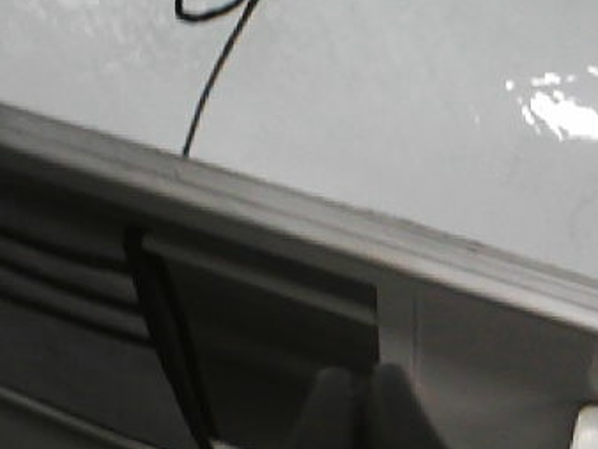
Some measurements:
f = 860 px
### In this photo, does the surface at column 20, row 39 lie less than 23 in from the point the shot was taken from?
yes

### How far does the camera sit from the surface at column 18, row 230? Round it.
55 cm

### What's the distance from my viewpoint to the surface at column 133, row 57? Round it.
38 cm

